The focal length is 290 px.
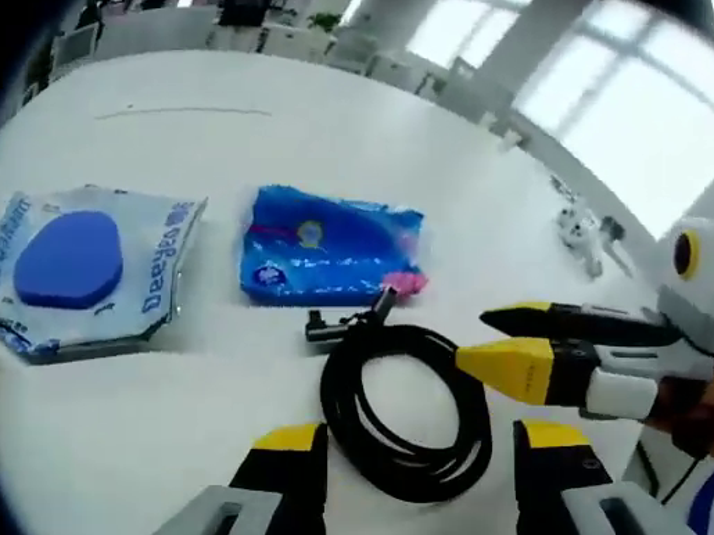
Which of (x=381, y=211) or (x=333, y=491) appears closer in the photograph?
(x=333, y=491)

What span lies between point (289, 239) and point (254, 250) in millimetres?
25

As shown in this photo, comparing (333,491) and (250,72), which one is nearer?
(333,491)

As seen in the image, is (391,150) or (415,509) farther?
(391,150)

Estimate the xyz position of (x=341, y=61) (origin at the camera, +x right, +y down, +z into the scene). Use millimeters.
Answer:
(-260, -2085, 2458)

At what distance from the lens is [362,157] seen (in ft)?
1.190

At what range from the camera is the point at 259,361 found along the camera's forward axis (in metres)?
0.145

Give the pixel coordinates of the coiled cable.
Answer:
[404,409]

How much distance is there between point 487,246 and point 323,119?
30.6 centimetres

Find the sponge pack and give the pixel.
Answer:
(78, 264)

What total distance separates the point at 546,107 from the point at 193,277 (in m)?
2.626

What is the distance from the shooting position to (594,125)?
1439 mm

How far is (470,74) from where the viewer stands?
42.03 inches

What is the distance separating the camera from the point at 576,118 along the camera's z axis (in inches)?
61.52

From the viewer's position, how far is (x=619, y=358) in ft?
0.267

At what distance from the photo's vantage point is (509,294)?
27.3cm

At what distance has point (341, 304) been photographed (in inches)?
7.45

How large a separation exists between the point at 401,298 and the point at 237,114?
33.2 centimetres

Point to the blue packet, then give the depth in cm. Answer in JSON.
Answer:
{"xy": [330, 246], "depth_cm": 20.6}

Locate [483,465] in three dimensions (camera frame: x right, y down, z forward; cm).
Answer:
(6.7, 11.1, 12.7)
